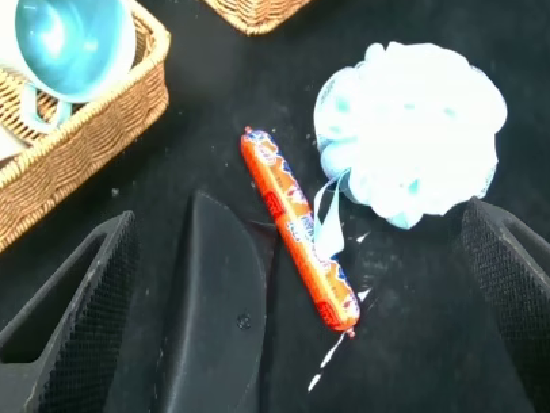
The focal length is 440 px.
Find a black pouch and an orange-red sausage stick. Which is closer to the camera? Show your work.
Black pouch: pixel (213, 331), depth: about 26.8 cm
Orange-red sausage stick: pixel (298, 244), depth: about 31.2 cm
Comparison: 26.8 < 31.2
Closer to the camera: black pouch
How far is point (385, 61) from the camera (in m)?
0.30
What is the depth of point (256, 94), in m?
0.38
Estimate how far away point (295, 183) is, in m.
0.33
